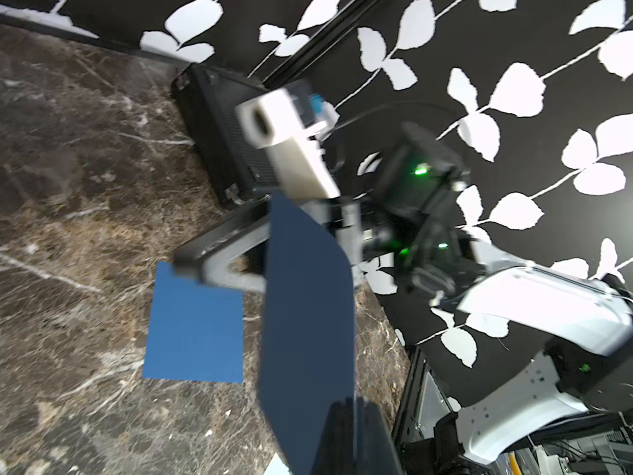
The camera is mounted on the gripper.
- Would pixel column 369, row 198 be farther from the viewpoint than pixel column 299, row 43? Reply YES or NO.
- NO.
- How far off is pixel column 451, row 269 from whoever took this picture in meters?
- Roughly 0.284 m.
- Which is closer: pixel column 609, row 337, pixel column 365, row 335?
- Pixel column 609, row 337.
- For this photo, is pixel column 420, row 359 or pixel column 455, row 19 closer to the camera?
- Pixel column 455, row 19.
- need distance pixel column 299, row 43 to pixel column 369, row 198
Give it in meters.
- Roughly 0.630 m.
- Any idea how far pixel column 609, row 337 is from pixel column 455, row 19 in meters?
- Roughly 0.636 m.
